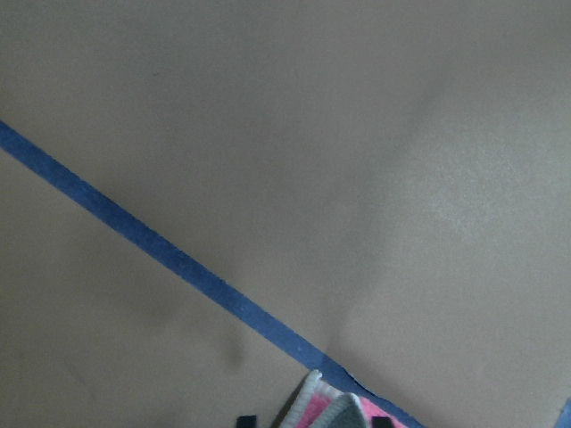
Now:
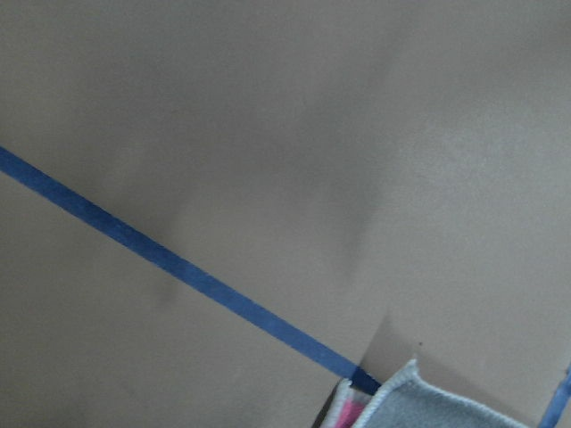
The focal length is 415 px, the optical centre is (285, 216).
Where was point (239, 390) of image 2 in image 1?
[195, 374]
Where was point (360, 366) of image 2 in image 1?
[332, 356]
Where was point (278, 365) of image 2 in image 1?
[241, 349]
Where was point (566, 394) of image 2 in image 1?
out of view
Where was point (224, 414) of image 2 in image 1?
[176, 400]
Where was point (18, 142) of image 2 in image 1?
out of view
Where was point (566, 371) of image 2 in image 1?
out of view
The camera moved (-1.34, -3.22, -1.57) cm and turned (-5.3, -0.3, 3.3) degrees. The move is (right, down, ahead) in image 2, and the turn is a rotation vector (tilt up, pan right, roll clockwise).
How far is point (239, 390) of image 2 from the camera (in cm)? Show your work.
Match in image 1: (195, 374)
Lens distortion: small
With the camera's turn undone = (195, 374) rotated by (5.3, 0.3, -3.3) degrees = (208, 336)
Shift in y = 336 - 390 = -54 px
Pixels from centre = 336 - 216 = 120 px
Depth = (focal length × move down - pixels from centre × move ahead) / shift = (415 × (-3.22) - 120 × (-1.57)) / (-54) = (-1336.3 - (-188.4)) / (-54) = -1147.9 / (-54) = 21.3 cm
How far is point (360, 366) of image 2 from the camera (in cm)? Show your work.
Match in image 1: (332, 356)
Lens distortion: small
With the camera's turn undone = (332, 356) rotated by (5.3, 0.3, -3.3) degrees = (340, 312)
Shift in y = 312 - 366 = -54 px
Pixels from centre = 312 - 216 = 96 px
Depth = (focal length × move down - pixels from centre × move ahead) / shift = (415 × (-3.22) - 96 × (-1.57)) / (-54) = (-1336.3 - (-150.72)) / (-54) = -1185.58 / (-54) = 22.0 cm
